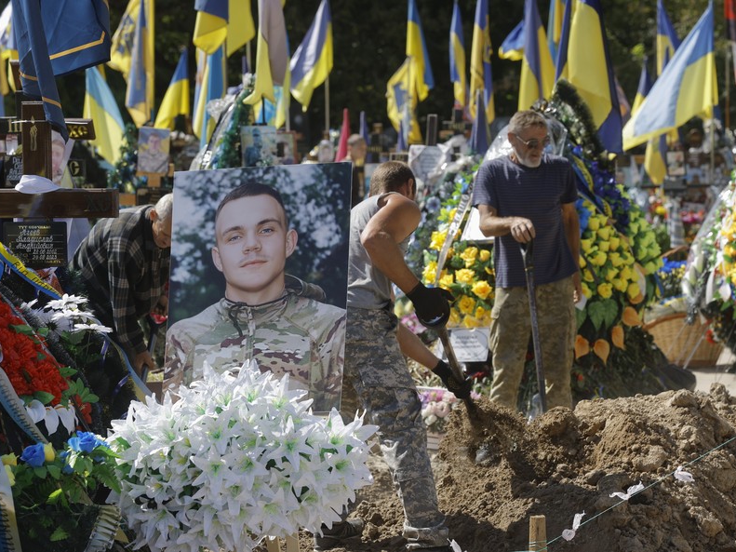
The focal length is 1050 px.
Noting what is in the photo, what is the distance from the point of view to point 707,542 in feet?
13.7

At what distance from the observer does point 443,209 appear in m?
8.03

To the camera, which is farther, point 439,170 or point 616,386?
point 439,170

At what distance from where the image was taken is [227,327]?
4.02m

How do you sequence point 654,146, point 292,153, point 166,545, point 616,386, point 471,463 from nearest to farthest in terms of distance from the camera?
point 166,545 < point 471,463 < point 616,386 < point 292,153 < point 654,146

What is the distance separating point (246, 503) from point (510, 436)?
2255 mm

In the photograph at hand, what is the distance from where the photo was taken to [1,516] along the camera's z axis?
2.83 meters

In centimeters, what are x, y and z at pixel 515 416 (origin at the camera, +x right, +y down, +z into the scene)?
(74, 71, 526)

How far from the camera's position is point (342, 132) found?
17.4 m

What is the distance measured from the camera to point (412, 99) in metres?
19.3

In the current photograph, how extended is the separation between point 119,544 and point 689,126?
2984cm

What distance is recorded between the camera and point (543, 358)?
6443 millimetres

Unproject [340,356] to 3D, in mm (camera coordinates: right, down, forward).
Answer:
(-106, 305, 3995)

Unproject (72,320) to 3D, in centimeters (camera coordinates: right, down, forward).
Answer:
(-110, 17, 391)

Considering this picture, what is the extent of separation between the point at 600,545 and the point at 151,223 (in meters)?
2.92

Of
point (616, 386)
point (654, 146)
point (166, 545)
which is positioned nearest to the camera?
point (166, 545)

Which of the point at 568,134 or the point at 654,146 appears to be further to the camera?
the point at 654,146

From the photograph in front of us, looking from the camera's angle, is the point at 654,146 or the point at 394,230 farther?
the point at 654,146

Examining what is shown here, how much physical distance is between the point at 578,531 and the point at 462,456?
1.26 m

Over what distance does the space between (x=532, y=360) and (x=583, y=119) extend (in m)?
2.01

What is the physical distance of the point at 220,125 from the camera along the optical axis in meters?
8.89

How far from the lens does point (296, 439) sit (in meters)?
3.22

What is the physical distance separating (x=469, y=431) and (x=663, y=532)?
4.72 ft
